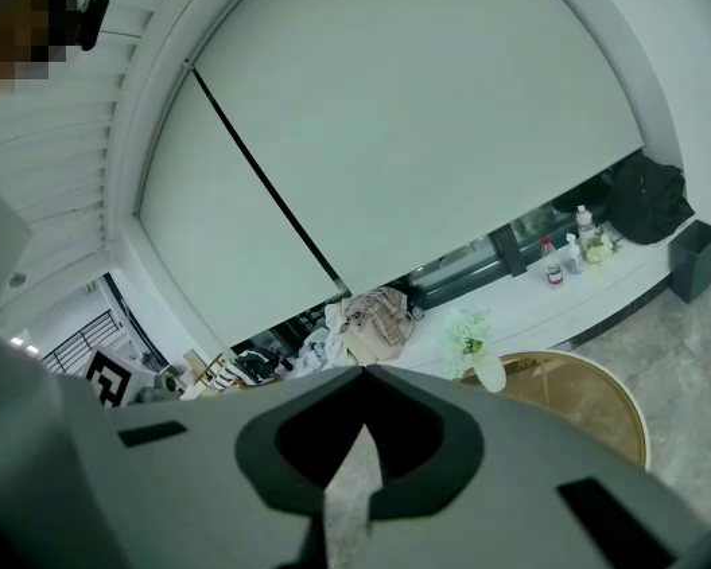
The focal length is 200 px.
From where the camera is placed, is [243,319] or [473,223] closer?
[473,223]

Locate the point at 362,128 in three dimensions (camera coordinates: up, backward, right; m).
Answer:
(0.654, -0.708, 0.027)

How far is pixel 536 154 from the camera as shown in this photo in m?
0.53

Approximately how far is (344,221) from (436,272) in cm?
68.2

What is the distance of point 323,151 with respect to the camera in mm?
806

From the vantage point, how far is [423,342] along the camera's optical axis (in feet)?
3.12

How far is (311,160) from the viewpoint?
844 mm

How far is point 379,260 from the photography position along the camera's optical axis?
0.99 meters

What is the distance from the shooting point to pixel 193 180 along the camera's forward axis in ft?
3.65

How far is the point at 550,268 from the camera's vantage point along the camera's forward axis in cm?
57.9

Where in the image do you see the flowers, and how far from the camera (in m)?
(473,331), 0.375 m

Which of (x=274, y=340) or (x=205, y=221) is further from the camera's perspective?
(x=274, y=340)

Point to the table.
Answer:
(616, 401)

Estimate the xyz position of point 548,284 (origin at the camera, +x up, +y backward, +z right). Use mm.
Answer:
(-17, -655, 814)

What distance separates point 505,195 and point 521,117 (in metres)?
0.33

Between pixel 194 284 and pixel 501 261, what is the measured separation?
8.055ft

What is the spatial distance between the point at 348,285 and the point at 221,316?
1.42 meters

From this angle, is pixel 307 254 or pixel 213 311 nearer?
pixel 307 254

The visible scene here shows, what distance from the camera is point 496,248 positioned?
1014 mm
